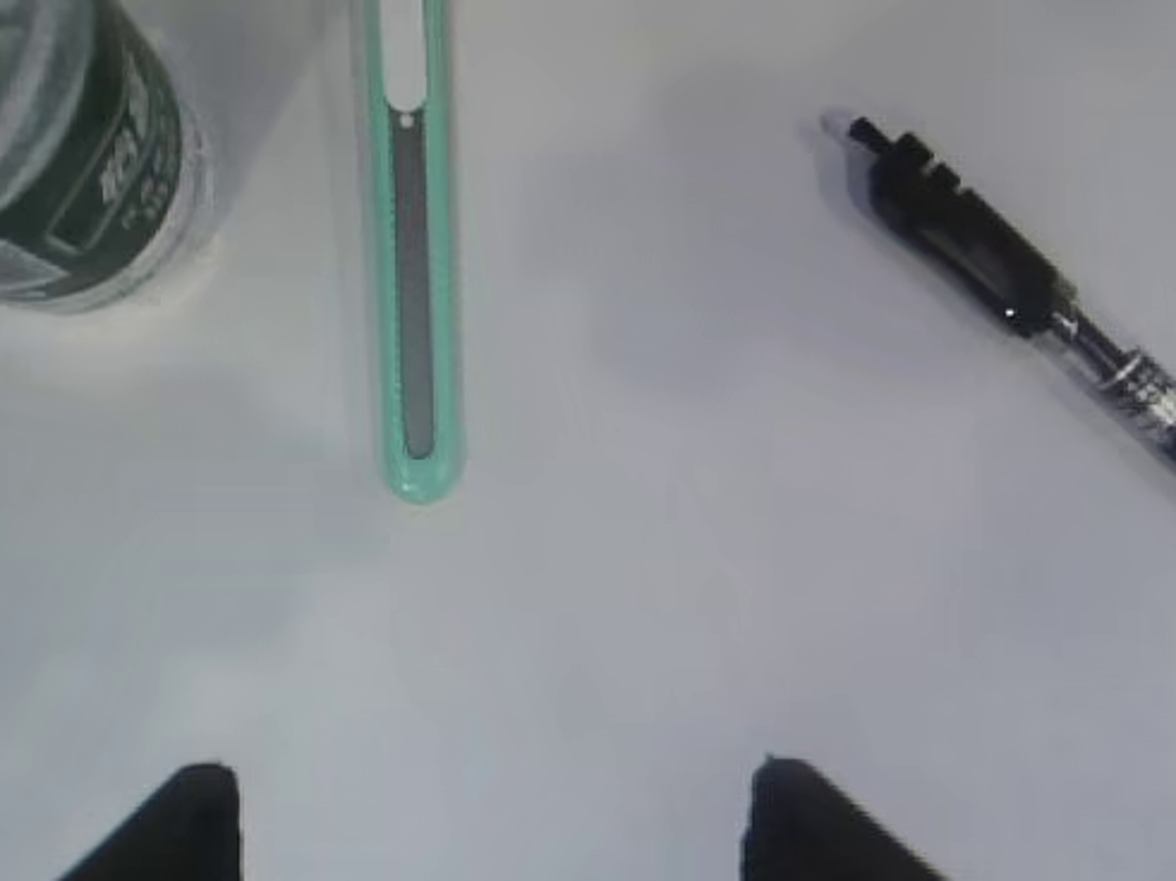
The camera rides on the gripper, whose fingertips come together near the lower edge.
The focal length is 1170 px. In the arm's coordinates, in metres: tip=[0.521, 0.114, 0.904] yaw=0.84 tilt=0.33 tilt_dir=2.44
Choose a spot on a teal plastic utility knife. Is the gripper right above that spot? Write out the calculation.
Teal plastic utility knife: at (405, 393)
Going straight down, the gripper lands at: (490, 659)
Gap right in the image ~ -0.018 m
Gap up in the image ~ 0.058 m
Image right, in the arm's axes = (cos(yaw), sin(yaw)) = (cos(0.84), sin(0.84)) = (0.667, 0.745)
Image up, in the arm's axes = (-sin(yaw), cos(yaw)) = (-0.745, 0.667)
Move = gap right * image right + gap up * image up = -0.018 * (0.667, 0.745) + 0.058 * (-0.745, 0.667) = (-0.055, 0.025) m
New position = tip + move = (0.521, 0.114) + (-0.055, 0.025) = (0.466, 0.139) m
Distance to move = sqrt((-0.055)**2 + 0.025**2) = 0.060 m
Lined up (within 0.02 m)? 0.060 >= 0.02, so no
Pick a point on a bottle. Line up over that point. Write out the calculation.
Bottle: at (1, 144)
Going straight down, the gripper lands at: (490, 659)
Gap right in the image ~ -0.066 m
Gap up in the image ~ 0.083 m
Image right, in the arm's axes = (cos(yaw), sin(yaw)) = (cos(0.84), sin(0.84)) = (0.667, 0.745)
Image up, in the arm's axes = (-sin(yaw), cos(yaw)) = (-0.745, 0.667)
Move = gap right * image right + gap up * image up = -0.066 * (0.667, 0.745) + 0.083 * (-0.745, 0.667) = (-0.106, 0.006) m
New position = tip + move = (0.521, 0.114) + (-0.106, 0.006) = (0.415, 0.120) m
Distance to move = sqrt((-0.106)**2 + 0.006**2) = 0.106 m
Already lined up (within 0.02 m)? 0.106 >= 0.02, so no
